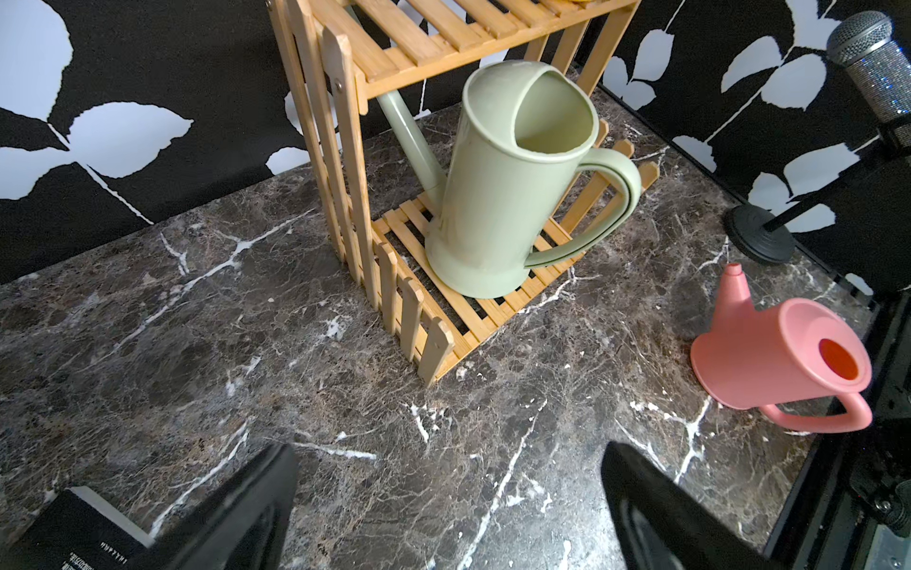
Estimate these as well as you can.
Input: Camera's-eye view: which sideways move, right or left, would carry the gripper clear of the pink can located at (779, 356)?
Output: left
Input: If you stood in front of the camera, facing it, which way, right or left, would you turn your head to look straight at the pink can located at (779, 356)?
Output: left
